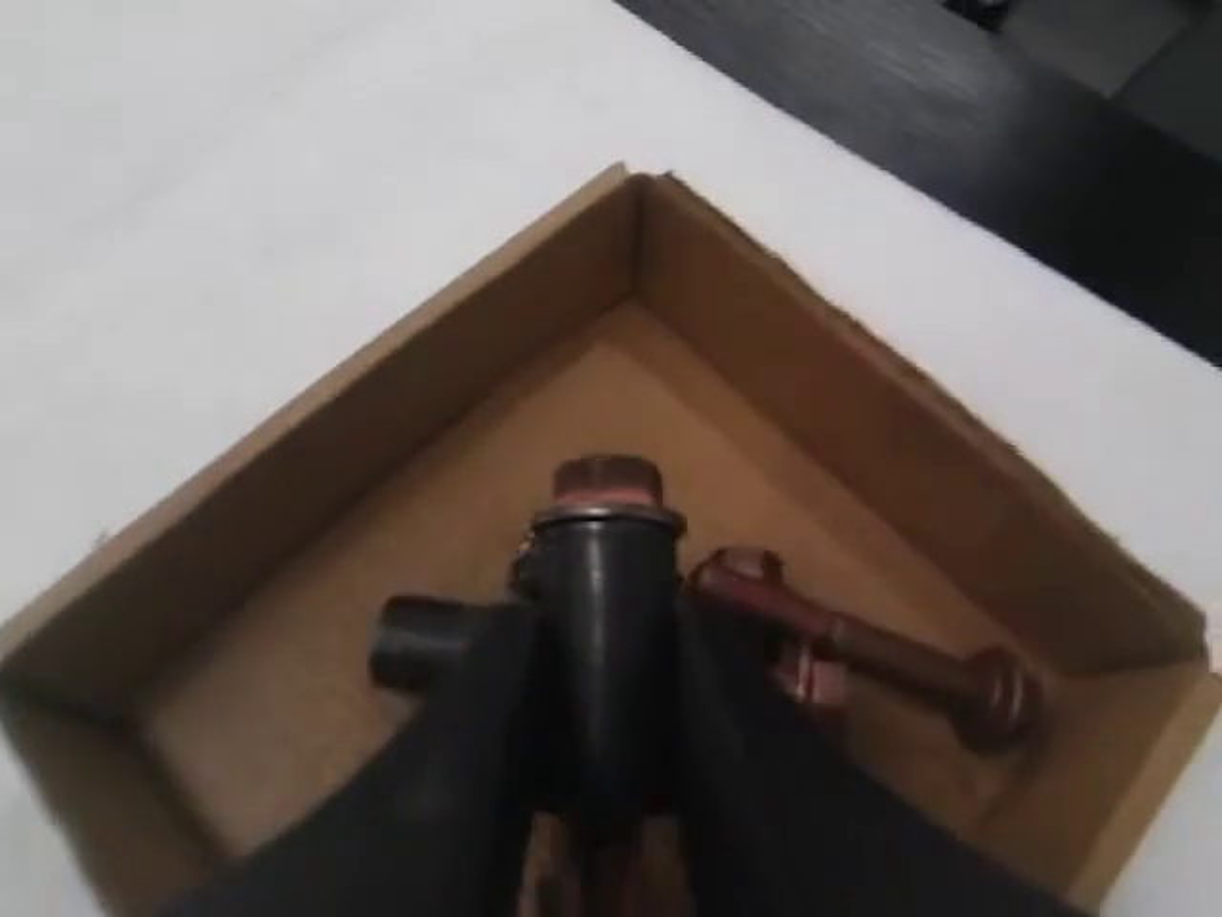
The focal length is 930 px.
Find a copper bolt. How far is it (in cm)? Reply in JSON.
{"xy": [986, 692], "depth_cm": 19.4}
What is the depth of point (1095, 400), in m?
0.245
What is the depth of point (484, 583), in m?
0.210
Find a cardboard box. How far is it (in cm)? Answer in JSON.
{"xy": [193, 702], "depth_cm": 19.5}
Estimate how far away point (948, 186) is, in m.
0.278
